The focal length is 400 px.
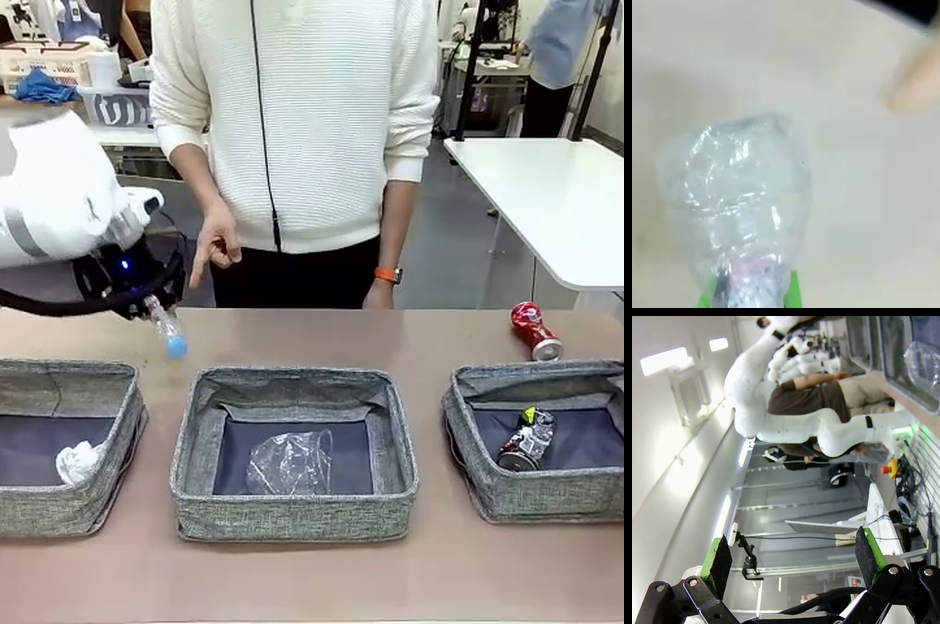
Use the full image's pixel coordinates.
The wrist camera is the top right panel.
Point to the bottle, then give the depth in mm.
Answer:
(741, 218), 122 mm

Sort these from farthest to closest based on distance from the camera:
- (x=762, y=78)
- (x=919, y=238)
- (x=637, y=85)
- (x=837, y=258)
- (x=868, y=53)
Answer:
(x=919, y=238) → (x=837, y=258) → (x=868, y=53) → (x=762, y=78) → (x=637, y=85)

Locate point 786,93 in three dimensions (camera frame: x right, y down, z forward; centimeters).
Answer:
(0.0, -3.5, 23.2)

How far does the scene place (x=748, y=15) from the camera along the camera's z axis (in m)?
0.215

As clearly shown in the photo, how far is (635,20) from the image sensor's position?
7.59 inches

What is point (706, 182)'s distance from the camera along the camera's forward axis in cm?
12.3

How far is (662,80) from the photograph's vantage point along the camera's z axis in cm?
20.4

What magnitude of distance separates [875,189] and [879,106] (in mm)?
56

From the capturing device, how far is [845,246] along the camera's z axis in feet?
0.882

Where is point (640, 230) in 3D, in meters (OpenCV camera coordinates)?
(-0.084, 0.044, 0.215)

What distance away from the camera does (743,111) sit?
22.4 centimetres

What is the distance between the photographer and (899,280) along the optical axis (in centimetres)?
29.6

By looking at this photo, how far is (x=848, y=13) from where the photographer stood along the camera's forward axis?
0.777ft

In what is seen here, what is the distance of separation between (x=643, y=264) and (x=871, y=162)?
160mm

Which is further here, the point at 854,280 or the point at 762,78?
the point at 854,280

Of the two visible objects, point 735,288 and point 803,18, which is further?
point 803,18

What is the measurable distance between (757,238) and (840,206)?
0.147m

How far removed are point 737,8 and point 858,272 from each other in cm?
19.6
